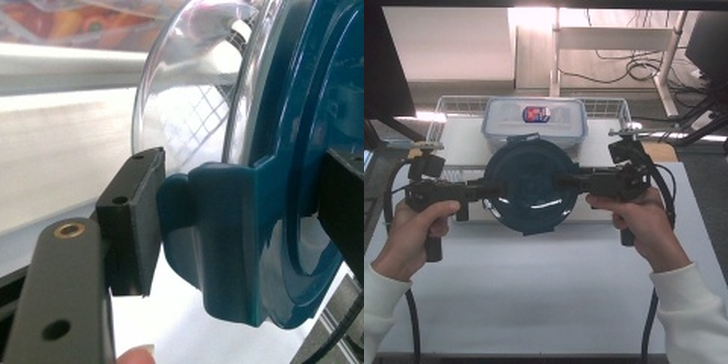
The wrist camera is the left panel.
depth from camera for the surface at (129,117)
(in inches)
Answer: It's roughly 19 inches from the lens.
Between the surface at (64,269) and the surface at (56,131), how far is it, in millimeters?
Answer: Roughly 361 millimeters in a straight line.
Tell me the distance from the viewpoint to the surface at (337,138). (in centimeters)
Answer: That's 13 centimeters.
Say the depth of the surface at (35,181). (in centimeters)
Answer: It's roughly 35 centimeters from the lens.
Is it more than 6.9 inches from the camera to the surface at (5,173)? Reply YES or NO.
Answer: YES
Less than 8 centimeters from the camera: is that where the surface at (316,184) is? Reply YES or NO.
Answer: NO
